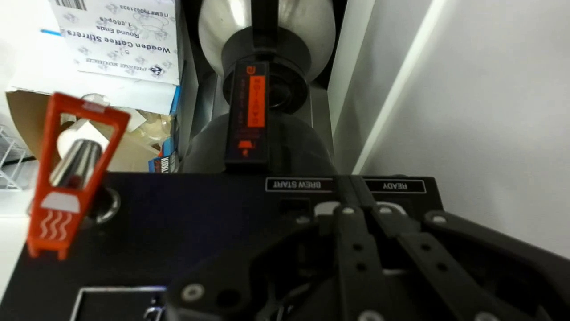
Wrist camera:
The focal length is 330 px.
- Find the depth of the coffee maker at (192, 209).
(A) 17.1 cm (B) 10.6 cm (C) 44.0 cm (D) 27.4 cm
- A
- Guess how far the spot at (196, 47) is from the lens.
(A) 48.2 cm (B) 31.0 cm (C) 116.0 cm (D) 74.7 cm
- A
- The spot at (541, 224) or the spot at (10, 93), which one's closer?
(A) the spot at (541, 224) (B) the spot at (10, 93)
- A
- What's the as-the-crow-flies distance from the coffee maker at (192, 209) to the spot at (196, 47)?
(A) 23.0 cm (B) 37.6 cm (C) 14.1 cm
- B
